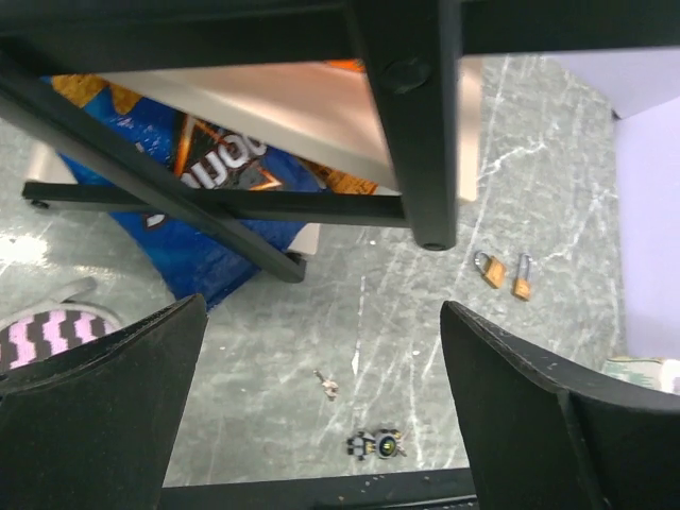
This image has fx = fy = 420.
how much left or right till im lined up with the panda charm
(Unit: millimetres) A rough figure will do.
56 mm to the right
